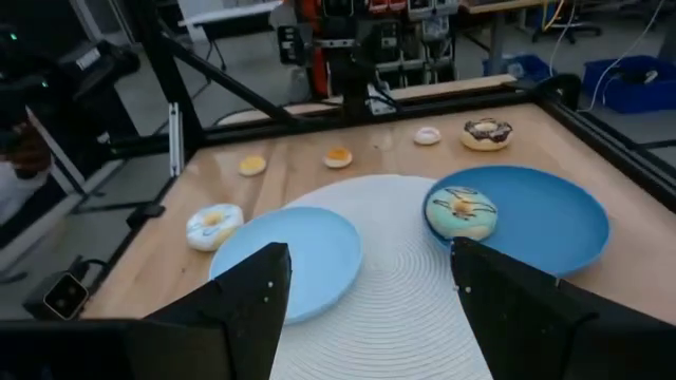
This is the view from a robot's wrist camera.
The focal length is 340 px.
To push the teal donut at pixel 461,212 away from the white-frosted donut at pixel 212,225, should I put my hand on the left or right side of the teal donut at pixel 461,212, as seen from the camera?
Answer:
Left
Of the white-frosted donut at pixel 212,225 and the teal donut at pixel 461,212, how many sit further right in the photo than the teal donut at pixel 461,212: one or none?
Answer:
None
